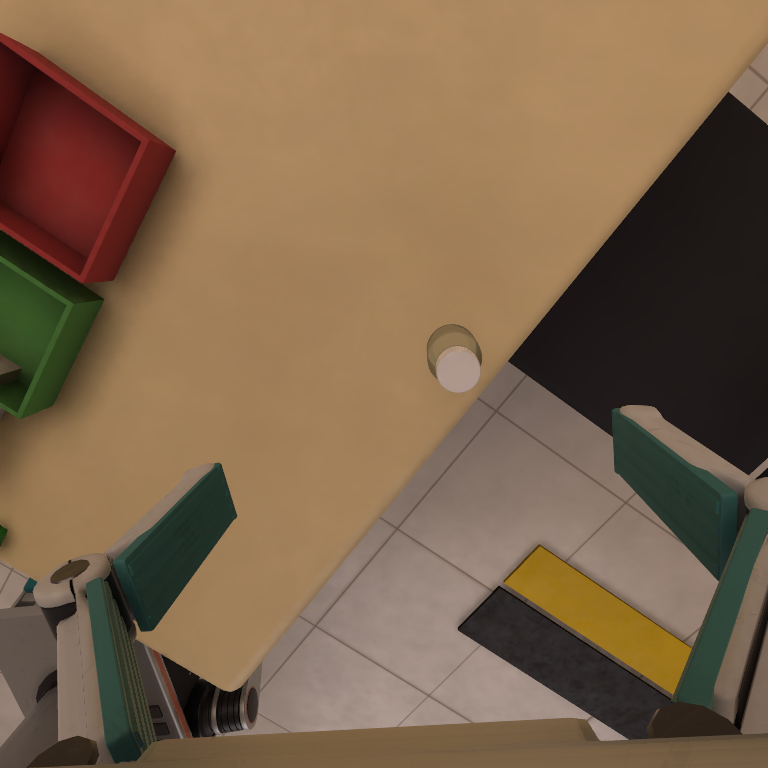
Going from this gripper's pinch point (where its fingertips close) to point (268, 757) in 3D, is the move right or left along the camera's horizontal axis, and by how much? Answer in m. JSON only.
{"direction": "left", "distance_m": 0.022}

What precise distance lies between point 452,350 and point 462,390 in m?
0.030

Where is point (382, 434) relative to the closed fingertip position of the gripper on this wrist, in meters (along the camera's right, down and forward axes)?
(-0.012, 0.018, 0.267)

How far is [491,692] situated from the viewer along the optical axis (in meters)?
1.462

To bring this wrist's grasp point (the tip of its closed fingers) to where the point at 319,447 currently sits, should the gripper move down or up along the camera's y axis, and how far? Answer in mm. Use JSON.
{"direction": "down", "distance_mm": 32}

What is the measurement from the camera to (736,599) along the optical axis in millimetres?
75

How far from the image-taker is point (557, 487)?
1241 millimetres

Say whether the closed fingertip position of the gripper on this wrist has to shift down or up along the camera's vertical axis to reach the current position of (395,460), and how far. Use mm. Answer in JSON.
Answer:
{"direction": "down", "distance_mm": 44}

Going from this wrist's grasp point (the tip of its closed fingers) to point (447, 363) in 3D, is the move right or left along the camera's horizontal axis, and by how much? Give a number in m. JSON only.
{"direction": "right", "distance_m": 0.036}

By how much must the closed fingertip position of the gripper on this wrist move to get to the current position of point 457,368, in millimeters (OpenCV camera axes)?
(43, -42, 156)

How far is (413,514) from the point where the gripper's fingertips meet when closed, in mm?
1184

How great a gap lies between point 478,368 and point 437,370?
29 millimetres

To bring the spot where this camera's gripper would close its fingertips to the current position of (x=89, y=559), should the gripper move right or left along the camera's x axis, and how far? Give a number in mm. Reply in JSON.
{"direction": "left", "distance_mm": 89}

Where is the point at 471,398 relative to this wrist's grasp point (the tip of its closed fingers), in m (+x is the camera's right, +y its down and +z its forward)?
(0.072, -0.017, 0.254)

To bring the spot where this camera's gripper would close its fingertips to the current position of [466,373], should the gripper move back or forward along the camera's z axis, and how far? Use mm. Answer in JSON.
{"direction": "forward", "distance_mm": 156}

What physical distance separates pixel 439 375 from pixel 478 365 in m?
0.029

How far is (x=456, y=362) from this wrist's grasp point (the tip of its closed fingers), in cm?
16.7

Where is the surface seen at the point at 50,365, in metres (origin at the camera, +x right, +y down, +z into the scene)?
(-0.300, -0.017, 0.407)

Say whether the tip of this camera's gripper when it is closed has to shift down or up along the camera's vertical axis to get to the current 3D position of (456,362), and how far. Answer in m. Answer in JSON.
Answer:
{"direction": "up", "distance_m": 0.046}

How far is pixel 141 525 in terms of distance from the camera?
0.135 metres
